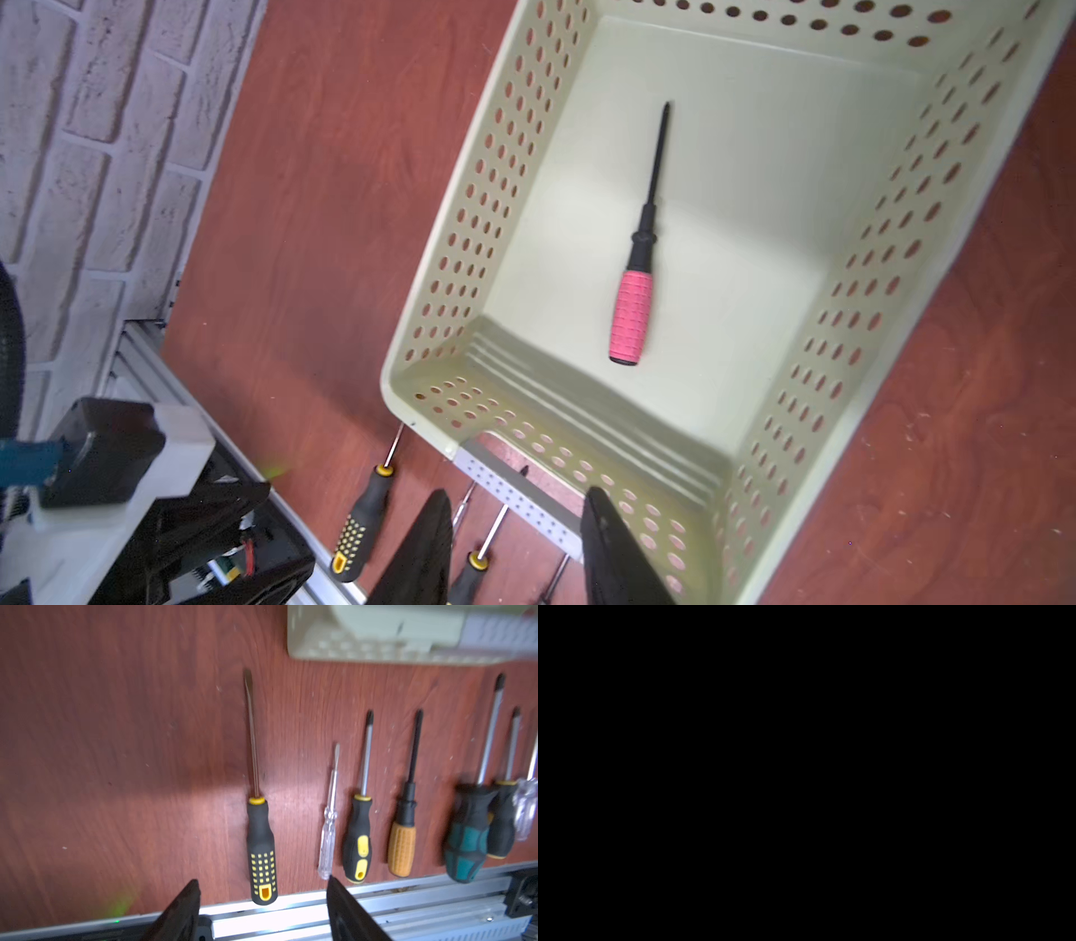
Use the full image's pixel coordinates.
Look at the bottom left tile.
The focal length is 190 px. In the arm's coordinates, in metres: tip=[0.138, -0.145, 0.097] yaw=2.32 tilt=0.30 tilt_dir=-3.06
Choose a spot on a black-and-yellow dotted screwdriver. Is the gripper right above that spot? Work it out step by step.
Black-and-yellow dotted screwdriver: pixel (261, 837)
Spot straight below the gripper: (250, 816)
Error right in the image ≈ 0.008 m
Error up in the image ≈ -0.018 m
Image right, in the arm's axes = (cos(yaw), sin(yaw)) = (cos(2.32), sin(2.32)) = (-0.681, 0.732)
Image up, in the arm's axes = (-sin(yaw), cos(yaw)) = (-0.732, -0.681)
Move = error right · image right + error up · image up = 0.008 · (-0.681, 0.732) + (-0.018) · (-0.732, -0.681) = (0.008, 0.018) m
New position = tip + move = (0.138, -0.145) + (0.008, 0.018) = (0.146, -0.127) m
Length of the move = √(0.008² + 0.018²) = 0.01970 m
Lined up (within 0.02 m)? 0.01970 < 0.02, so yes
